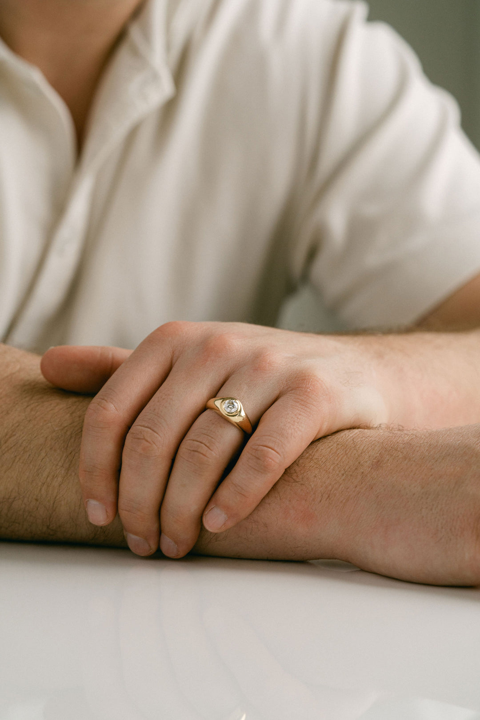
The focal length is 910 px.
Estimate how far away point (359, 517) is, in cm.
41.7
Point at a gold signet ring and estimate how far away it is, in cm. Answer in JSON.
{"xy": [231, 412], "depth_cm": 42.5}
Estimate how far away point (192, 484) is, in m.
0.417
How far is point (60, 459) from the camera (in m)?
0.464
